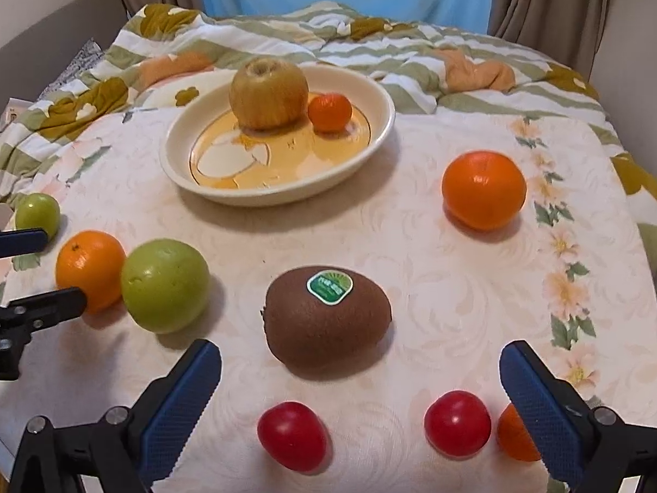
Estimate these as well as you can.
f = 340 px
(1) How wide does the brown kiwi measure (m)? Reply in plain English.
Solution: The width of the brown kiwi is 0.062 metres.
